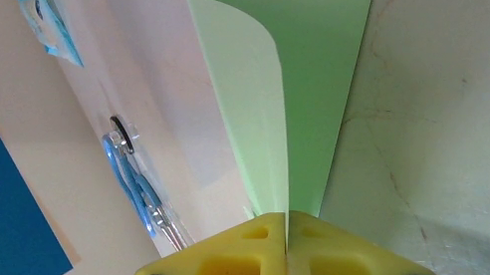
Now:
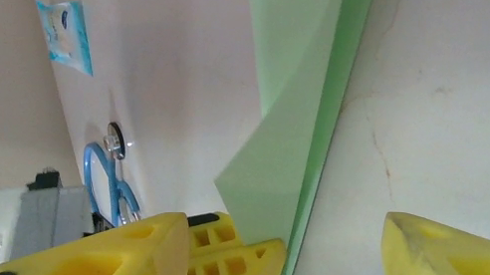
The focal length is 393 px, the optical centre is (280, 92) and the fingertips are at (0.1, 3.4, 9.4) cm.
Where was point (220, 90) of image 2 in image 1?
[189, 89]
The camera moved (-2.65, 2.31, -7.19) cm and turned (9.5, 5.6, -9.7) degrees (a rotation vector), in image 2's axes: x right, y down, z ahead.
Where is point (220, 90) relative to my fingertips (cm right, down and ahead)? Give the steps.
Match in image 1: (189, 89)
Lens distortion: small
With the camera's turn undone = (189, 89) rotated by (-9.5, -5.6, 9.7) degrees = (143, 136)
Parallax in x = 143 − 220 = -77 px
Pixels from centre = 143 − 280 = -137 px
Depth = (focal length × move right − pixels from centre × move ahead) / parallax = (393 × (-2.65) − (-137) × (-7.19)) / (-77) = (-1041.45 − 985.03) / (-77) = -2026.48 / (-77) = 26.3 cm
Right of the camera = (x − centre x) × depth / focal length = (220 − 280) × 26.3 / 393 = -4.0 cm
Down from the camera = (y − centre y) × depth / focal length = (90 − 92) × 26.3 / 393 = -0.1 cm
Offset = (right, down, depth) − fingertips = (-4.0, -0.1, 26.3) − (0.1, 3.4, 9.4) = (-4.1, -3.5, 16.9) cm
If I closed now, would that point be between the fingertips? no
